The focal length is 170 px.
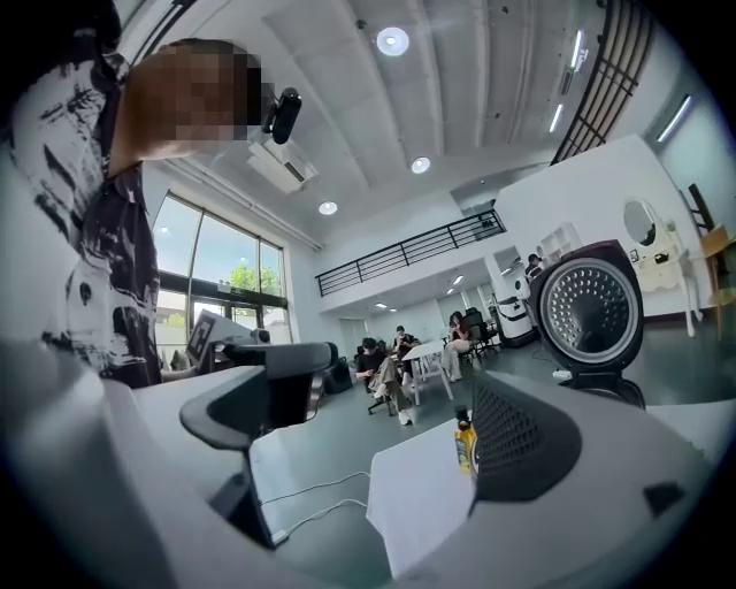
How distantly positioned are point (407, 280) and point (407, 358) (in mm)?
2793

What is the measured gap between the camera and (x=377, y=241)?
5.510 meters

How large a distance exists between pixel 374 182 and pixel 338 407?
668.3 cm

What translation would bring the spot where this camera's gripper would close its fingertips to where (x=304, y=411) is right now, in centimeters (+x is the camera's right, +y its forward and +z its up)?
(-6.3, 6.1, -8.4)

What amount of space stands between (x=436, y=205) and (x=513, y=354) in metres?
4.667

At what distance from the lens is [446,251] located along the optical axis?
4613 mm

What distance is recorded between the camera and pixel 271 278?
4553 mm

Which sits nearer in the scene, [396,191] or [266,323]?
[266,323]

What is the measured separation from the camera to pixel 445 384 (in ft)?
7.022

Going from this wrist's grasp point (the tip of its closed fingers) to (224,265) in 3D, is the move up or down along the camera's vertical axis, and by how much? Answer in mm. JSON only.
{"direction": "up", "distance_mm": 603}

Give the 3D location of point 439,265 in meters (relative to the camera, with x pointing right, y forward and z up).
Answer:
(2.064, 4.613, 0.698)

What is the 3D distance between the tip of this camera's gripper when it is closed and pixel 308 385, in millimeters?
96

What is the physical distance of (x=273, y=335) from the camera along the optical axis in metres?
3.990

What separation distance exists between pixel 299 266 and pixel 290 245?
0.720m

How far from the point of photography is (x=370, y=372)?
2.412m

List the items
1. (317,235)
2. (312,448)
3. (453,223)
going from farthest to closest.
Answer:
(317,235)
(453,223)
(312,448)

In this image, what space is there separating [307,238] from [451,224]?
15.056 feet

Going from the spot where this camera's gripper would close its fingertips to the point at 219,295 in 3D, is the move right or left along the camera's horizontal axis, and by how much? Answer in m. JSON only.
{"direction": "left", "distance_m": 2.893}

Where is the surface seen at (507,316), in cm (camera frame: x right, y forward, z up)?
(310.4, 317.2, -58.7)

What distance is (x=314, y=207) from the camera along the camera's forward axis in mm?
5893

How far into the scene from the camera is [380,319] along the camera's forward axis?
8.243 m

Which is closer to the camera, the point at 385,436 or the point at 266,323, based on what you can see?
the point at 385,436

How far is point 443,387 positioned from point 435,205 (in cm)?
509.2

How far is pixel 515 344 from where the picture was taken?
9.796ft

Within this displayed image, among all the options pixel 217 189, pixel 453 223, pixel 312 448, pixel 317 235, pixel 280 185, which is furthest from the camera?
pixel 317 235

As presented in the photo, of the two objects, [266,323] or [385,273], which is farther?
[385,273]

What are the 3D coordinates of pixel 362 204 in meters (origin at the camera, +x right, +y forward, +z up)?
(-0.111, 5.909, 3.106)
